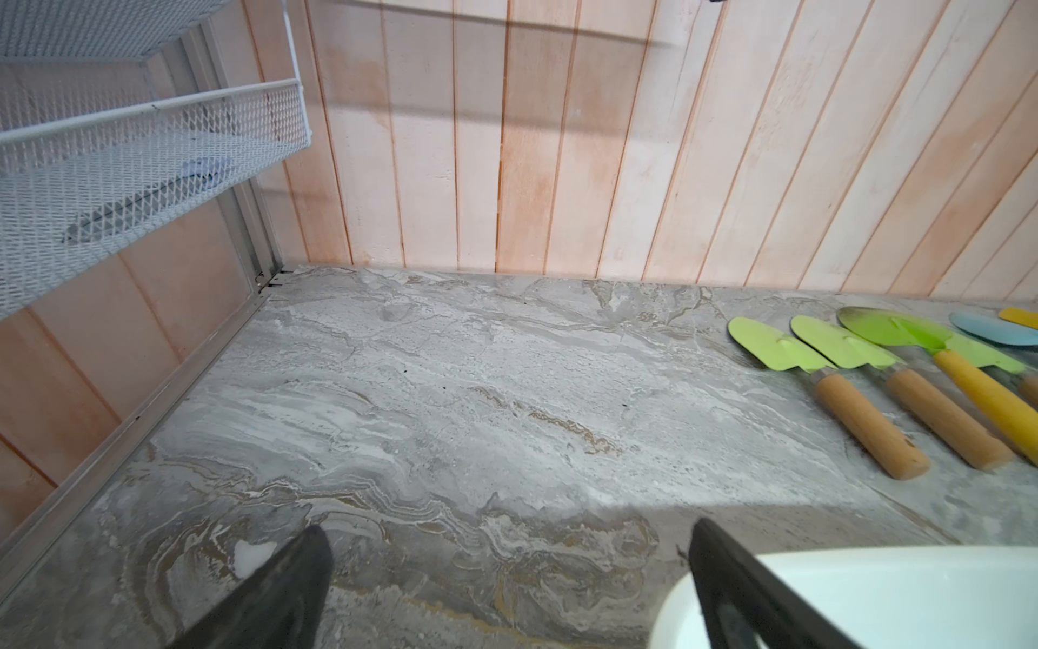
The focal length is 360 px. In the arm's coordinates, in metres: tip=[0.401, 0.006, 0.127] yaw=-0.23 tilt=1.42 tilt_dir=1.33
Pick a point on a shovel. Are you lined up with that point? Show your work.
Shovel: pixel (776, 348)
Where the gripper would land if it went straight down: below the picture
Offset right in the picture ≈ 0.250 m
Offset up in the picture ≈ 0.215 m
Picture right, in the arm's axes = (cos(yaw), sin(yaw)) = (cos(-0.23), sin(-0.23)) = (0.974, -0.228)
Picture up, in the arm's axes = (-sin(yaw), cos(yaw)) = (0.228, 0.974)
Move = offset right × picture right + offset up × picture up = 0.250 × (0.974, -0.228) + 0.215 × (0.228, 0.974) = (0.293, 0.152) m
Goal = tip + move = (0.401, 0.006) + (0.293, 0.152) = (0.694, 0.158) m
Distance to move = √(0.293² + 0.152²) = 0.330 m
Lined up (within 0.02 m)? 0.330 ≥ 0.02, so no
